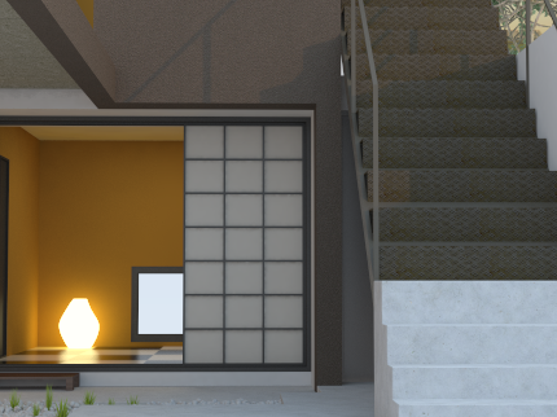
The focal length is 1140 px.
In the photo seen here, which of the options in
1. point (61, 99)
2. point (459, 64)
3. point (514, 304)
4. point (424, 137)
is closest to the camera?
point (514, 304)

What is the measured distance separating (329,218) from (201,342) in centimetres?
151

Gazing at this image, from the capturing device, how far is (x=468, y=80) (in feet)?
24.3

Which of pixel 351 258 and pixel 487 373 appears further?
pixel 351 258

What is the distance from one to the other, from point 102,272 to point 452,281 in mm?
6269

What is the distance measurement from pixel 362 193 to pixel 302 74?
5.57ft

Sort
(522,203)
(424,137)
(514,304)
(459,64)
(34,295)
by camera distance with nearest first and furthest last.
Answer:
1. (514,304)
2. (522,203)
3. (424,137)
4. (459,64)
5. (34,295)

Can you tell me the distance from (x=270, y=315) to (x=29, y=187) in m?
3.32

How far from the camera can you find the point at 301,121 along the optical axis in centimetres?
875

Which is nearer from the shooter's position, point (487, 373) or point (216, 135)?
point (487, 373)

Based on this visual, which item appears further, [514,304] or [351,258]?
[351,258]

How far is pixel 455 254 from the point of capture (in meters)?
6.07

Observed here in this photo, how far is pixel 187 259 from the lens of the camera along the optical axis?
28.7 feet

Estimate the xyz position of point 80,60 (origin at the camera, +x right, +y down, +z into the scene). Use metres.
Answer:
(-1.12, -0.84, 6.48)

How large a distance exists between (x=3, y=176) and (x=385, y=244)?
462 cm

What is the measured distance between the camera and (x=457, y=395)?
530cm

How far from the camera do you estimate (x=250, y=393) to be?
8041 millimetres

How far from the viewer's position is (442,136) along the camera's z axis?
23.4 ft

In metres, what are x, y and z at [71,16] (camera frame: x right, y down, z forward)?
(-1.08, -1.01, 6.00)

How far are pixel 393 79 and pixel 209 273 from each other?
2.19 metres

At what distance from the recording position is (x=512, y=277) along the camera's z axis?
6078mm

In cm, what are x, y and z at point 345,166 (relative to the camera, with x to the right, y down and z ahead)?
(49, -31, 848)

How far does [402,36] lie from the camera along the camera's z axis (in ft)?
25.9
